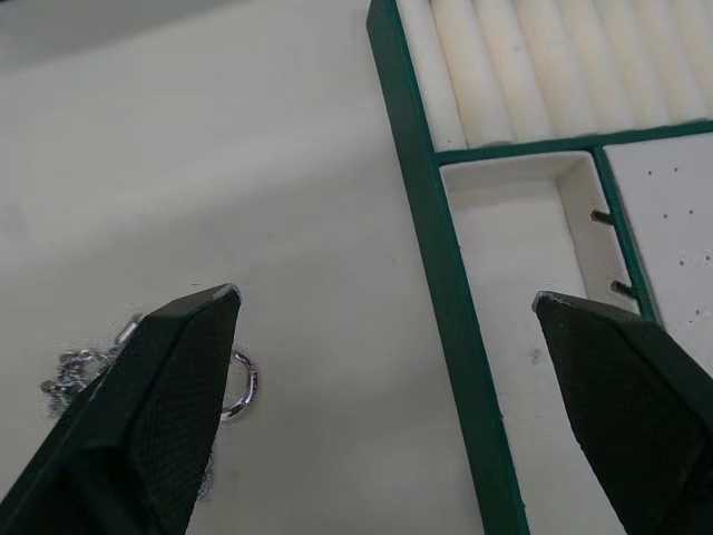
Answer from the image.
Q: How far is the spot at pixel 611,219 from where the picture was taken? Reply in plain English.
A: The z-distance from the camera to the spot at pixel 611,219 is 5.1 in.
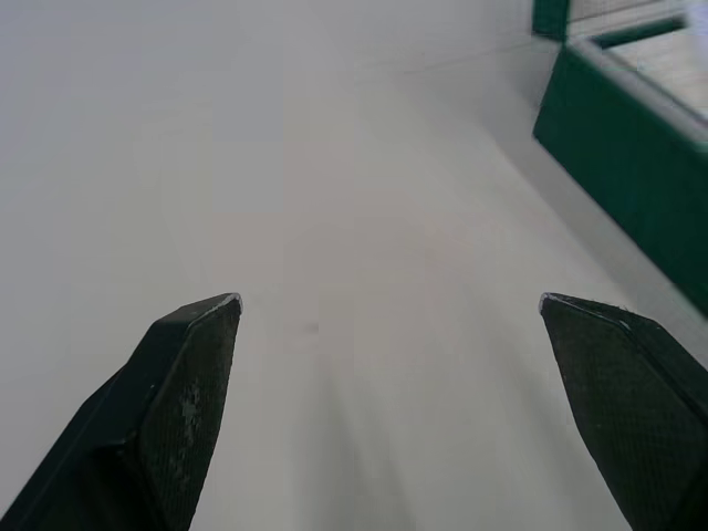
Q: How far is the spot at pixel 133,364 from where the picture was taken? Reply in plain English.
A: The z-distance from the camera to the spot at pixel 133,364 is 2.6 in.
